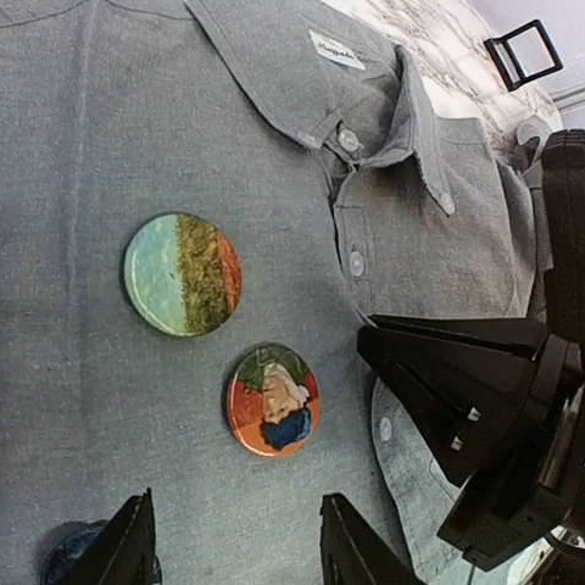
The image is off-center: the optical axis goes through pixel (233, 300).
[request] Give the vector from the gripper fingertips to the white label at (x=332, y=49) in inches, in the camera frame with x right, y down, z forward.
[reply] (2.2, -7.8, 4.4)
